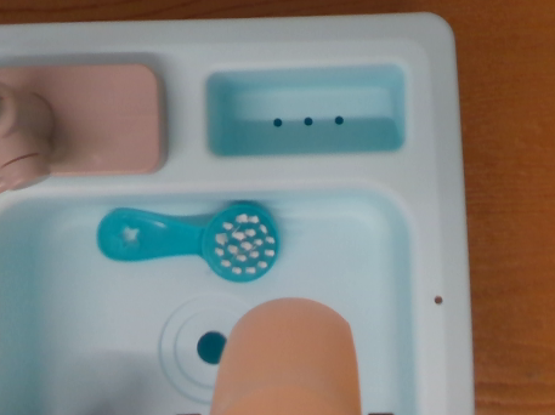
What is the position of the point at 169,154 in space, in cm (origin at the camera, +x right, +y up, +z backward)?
(-5.0, 2.5, -34.5)

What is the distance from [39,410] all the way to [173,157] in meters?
0.16

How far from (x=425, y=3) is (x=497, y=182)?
11.3cm

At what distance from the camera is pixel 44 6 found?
1.469 ft

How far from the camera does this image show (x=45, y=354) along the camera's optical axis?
1.316 feet

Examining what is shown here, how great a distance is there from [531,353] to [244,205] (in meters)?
0.19

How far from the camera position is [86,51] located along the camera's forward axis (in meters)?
0.34

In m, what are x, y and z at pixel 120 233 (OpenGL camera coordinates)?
(-0.084, -0.014, -0.402)

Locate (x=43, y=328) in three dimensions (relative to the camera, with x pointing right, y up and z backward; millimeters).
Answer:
(-124, -64, -400)

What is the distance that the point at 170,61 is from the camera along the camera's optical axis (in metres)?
0.34

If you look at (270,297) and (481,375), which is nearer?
(270,297)

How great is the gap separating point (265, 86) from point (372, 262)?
11.1 cm

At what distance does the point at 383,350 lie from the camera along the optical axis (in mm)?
401

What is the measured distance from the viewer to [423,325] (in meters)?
0.34

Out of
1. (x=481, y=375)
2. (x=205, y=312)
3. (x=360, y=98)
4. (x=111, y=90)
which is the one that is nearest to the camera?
(x=111, y=90)

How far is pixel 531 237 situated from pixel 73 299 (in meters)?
0.26

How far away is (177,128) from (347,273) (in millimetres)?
125

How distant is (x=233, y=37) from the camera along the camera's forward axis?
0.34 metres

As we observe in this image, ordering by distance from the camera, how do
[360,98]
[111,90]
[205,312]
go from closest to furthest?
[111,90], [360,98], [205,312]

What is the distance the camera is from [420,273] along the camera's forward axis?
339 millimetres

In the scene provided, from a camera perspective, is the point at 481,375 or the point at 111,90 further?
the point at 481,375

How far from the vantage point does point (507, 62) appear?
0.43 metres

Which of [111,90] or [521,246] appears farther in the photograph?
[521,246]
